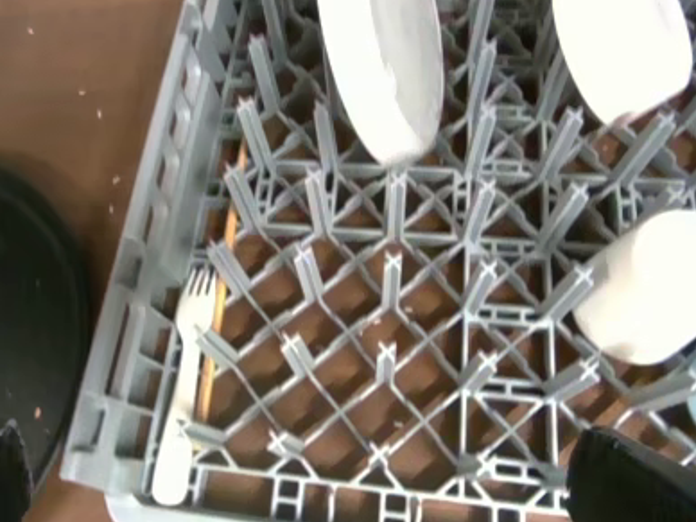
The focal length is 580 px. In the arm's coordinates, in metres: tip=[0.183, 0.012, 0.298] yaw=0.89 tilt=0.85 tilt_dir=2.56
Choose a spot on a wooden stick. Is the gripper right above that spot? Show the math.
Wooden stick: pixel (230, 217)
Where the gripper would land: (355, 489)
Offset right in the picture ≈ -0.087 m
Offset up in the picture ≈ 0.188 m
Picture right, in the arm's axes = (cos(yaw), sin(yaw)) = (cos(0.89), sin(0.89)) = (0.629, 0.777)
Picture up, in the arm's axes = (-sin(yaw), cos(yaw)) = (-0.777, 0.629)
Move = offset right · picture right + offset up · picture up = -0.087 · (0.629, 0.777) + 0.188 · (-0.777, 0.629) = (-0.201, 0.051) m
New position = tip + move = (0.183, 0.012) + (-0.201, 0.051) = (-0.018, 0.063) m
Distance to move = √((-0.201)² + 0.051²) = 0.207 m
Lined up (within 0.02 m)? 0.207 ≥ 0.02, so no
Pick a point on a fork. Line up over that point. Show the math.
Fork: pixel (200, 295)
Where the gripper would land: (355, 489)
Offset right in the picture ≈ -0.105 m
Offset up in the picture ≈ 0.127 m
Picture right, in the arm's axes = (cos(yaw), sin(yaw)) = (cos(0.89), sin(0.89)) = (0.629, 0.777)
Picture up, in the arm's axes = (-sin(yaw), cos(yaw)) = (-0.777, 0.629)
Move = offset right · picture right + offset up · picture up = -0.105 · (0.629, 0.777) + 0.127 · (-0.777, 0.629) = (-0.165, -0.002) m
New position = tip + move = (0.183, 0.012) + (-0.165, -0.002) = (0.018, 0.010) m
Distance to move = √((-0.165)² + (-0.002)²) = 0.165 m
Lined up before the move (within 0.02 m)? 0.165 ≥ 0.02, so no
